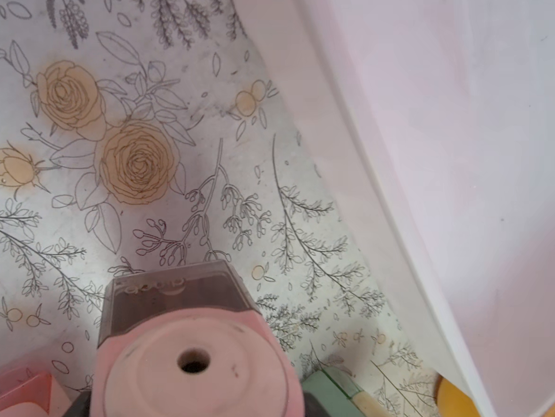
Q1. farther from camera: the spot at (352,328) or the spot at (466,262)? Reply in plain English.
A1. When the spot at (352,328) and the spot at (466,262) are compared by camera distance, the farther is the spot at (466,262).

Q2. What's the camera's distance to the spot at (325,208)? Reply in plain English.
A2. In this image, the depth of the spot at (325,208) is roughly 21.6 cm.

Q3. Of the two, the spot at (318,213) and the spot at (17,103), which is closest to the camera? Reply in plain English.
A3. Of the spot at (318,213) and the spot at (17,103), the lower depth value goes to the spot at (17,103).

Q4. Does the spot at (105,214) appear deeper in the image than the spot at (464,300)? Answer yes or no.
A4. No.

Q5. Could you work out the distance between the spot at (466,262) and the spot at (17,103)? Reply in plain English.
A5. The actual distance between the spot at (466,262) and the spot at (17,103) is close to 33.4 cm.

